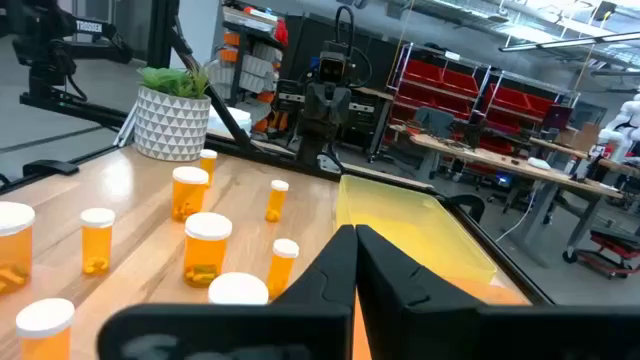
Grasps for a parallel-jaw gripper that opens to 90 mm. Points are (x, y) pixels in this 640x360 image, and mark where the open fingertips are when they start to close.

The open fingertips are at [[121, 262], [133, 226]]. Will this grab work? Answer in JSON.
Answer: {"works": false, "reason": "slips"}

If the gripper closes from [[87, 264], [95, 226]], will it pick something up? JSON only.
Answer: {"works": true}

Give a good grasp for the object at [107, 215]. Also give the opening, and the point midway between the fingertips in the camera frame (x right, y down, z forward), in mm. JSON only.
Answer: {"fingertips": [[66, 245], [125, 241]], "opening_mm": 47, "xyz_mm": [-213, 59, 305]}

